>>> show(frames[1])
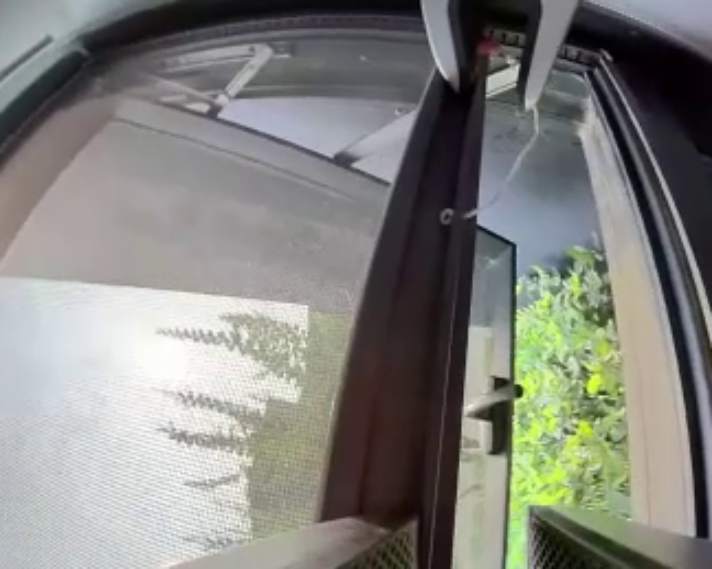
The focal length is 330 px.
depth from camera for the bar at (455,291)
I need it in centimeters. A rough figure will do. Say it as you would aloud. Twelve centimetres
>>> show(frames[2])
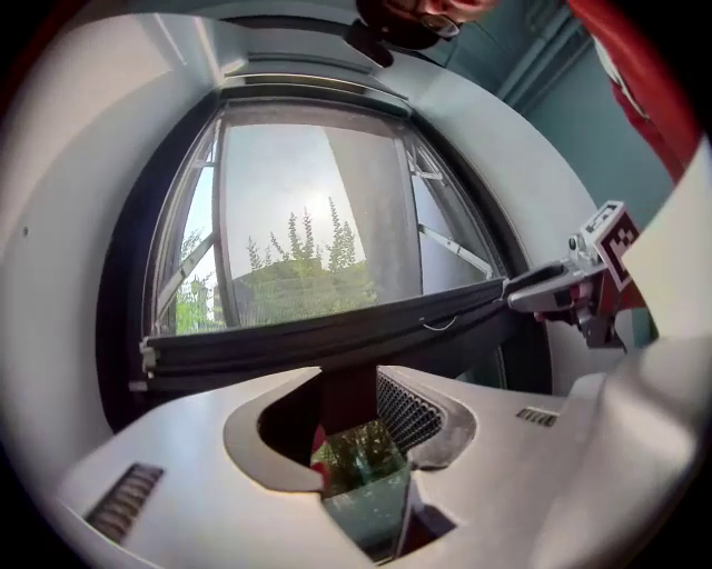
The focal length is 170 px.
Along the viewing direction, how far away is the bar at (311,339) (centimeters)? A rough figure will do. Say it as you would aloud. Sixteen centimetres
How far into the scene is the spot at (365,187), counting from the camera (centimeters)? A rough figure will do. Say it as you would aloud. Fifty-six centimetres
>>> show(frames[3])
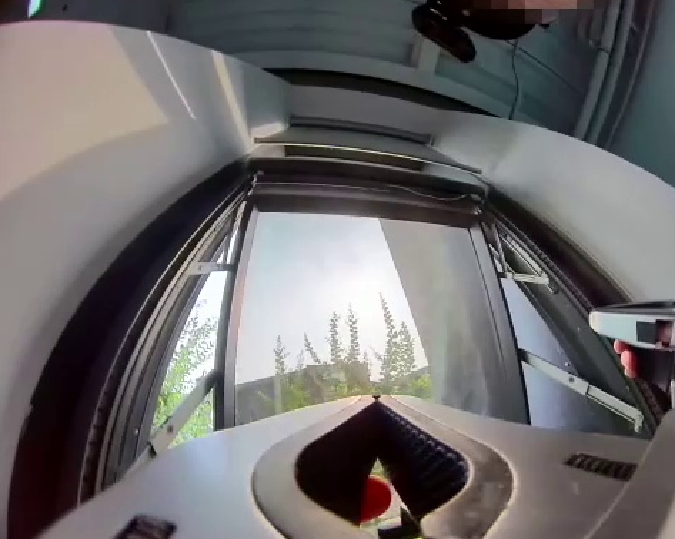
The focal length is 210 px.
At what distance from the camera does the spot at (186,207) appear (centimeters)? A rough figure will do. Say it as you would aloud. Thirty-one centimetres
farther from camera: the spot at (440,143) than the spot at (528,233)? Yep
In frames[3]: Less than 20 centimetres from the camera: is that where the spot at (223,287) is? Nope
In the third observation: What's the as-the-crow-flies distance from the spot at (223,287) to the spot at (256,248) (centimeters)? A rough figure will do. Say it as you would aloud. Thirteen centimetres
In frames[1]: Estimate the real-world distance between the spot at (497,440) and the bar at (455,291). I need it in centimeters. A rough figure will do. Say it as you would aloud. Thirty-eight centimetres
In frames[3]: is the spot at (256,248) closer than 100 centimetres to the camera Yep
